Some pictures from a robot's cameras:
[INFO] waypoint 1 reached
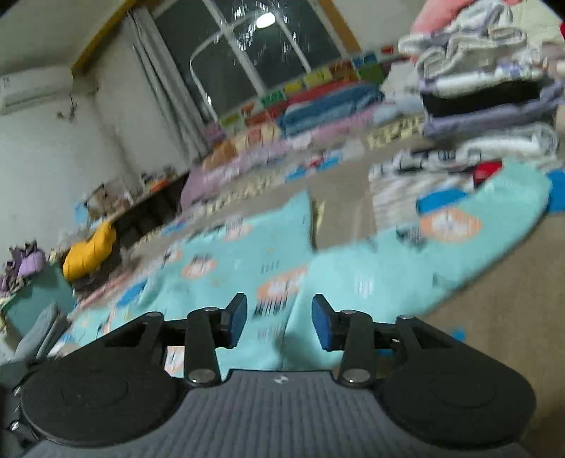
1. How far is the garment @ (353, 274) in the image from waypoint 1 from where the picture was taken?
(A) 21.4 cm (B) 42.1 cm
A
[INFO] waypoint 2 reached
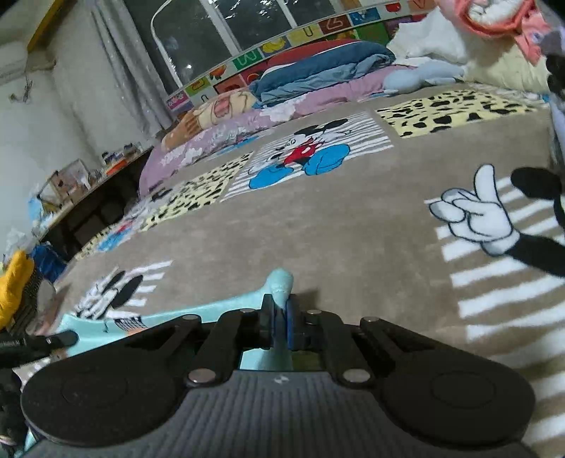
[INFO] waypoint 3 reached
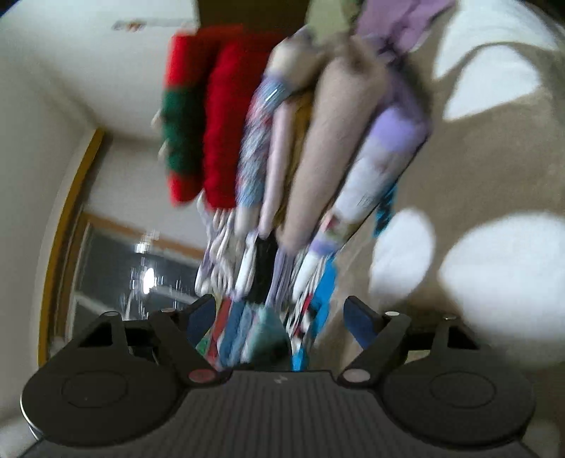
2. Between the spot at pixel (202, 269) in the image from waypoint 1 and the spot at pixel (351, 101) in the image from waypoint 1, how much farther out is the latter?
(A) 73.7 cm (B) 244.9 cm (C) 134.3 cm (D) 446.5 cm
A
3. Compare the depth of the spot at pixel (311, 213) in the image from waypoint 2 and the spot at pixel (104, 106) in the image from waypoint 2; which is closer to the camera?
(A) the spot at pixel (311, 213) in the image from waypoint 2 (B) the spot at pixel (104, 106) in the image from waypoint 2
A
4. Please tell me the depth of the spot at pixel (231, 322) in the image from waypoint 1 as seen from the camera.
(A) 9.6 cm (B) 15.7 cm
A
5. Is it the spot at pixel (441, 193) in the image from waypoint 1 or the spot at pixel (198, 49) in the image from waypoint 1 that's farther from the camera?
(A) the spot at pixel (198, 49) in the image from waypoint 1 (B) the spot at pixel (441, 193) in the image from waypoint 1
A
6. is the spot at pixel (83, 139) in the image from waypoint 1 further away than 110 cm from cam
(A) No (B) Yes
B
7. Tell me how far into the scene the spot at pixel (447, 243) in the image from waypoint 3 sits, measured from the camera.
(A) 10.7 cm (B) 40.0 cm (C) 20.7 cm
A
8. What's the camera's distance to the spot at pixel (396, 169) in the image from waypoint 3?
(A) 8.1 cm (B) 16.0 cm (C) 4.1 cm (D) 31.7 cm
B
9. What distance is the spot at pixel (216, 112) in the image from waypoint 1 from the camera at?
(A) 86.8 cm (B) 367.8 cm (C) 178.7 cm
C
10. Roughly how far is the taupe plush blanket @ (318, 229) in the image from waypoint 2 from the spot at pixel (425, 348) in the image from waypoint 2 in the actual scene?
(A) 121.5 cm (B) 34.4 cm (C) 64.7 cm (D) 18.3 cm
D
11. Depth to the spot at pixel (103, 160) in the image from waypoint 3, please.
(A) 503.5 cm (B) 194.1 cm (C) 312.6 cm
B
